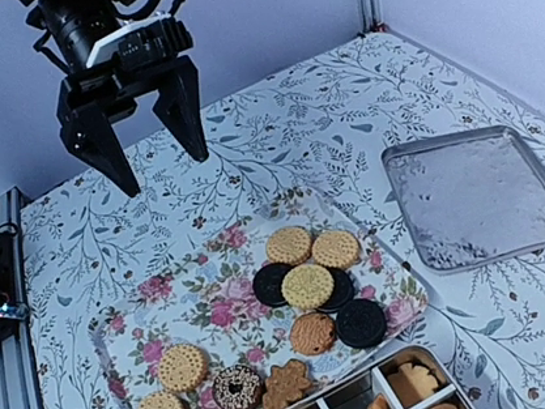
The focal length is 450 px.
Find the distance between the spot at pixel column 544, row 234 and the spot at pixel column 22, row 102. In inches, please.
29.1 inches
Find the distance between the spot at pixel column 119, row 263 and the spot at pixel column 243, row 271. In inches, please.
6.4 inches
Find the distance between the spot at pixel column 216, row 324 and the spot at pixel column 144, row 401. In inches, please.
4.1 inches
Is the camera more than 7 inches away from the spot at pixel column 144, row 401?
yes
